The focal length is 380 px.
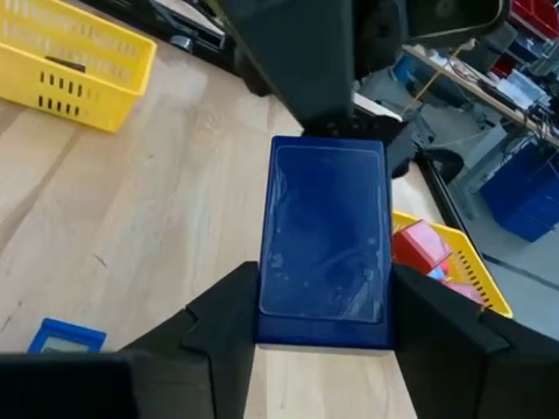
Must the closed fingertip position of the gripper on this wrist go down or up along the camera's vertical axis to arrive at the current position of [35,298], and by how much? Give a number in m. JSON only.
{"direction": "down", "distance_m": 0.035}

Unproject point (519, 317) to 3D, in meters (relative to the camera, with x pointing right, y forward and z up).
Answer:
(1.413, 2.178, -0.634)

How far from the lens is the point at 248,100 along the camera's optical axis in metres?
0.528

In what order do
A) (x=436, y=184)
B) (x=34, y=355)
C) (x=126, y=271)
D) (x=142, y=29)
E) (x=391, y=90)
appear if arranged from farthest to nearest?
1. (x=391, y=90)
2. (x=436, y=184)
3. (x=142, y=29)
4. (x=126, y=271)
5. (x=34, y=355)

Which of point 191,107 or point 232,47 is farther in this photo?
point 232,47

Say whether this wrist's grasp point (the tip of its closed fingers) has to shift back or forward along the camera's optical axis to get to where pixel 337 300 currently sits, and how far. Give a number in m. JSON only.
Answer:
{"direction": "back", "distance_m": 0.018}

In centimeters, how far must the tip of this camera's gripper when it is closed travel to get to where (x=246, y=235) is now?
24.4

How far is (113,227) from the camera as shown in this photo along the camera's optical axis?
288 millimetres

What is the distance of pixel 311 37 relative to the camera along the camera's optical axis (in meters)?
0.092

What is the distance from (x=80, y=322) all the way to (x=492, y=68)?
3446mm

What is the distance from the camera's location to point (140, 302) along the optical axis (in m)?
0.258

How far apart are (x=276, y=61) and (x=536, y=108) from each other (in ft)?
9.697

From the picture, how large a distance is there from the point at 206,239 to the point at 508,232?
3256 millimetres

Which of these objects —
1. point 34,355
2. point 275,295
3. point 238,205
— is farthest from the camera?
point 238,205

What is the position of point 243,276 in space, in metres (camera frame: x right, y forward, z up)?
(-0.009, 0.093, -0.016)

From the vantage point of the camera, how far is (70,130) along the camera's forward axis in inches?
13.06

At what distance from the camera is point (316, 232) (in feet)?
0.324

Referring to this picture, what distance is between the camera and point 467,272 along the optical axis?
422 mm

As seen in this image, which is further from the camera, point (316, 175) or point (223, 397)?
point (316, 175)

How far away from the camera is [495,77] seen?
2.711 metres

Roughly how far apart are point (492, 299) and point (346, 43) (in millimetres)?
381

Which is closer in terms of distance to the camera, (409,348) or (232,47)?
(409,348)

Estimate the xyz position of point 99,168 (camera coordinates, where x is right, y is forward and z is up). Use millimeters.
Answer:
(-152, 319, 35)

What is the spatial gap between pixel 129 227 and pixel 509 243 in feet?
10.336

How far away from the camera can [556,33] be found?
13.823 feet

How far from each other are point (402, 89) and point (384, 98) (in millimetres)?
251

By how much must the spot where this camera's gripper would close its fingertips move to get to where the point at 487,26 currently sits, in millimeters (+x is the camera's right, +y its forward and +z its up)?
(81, 56, 100)
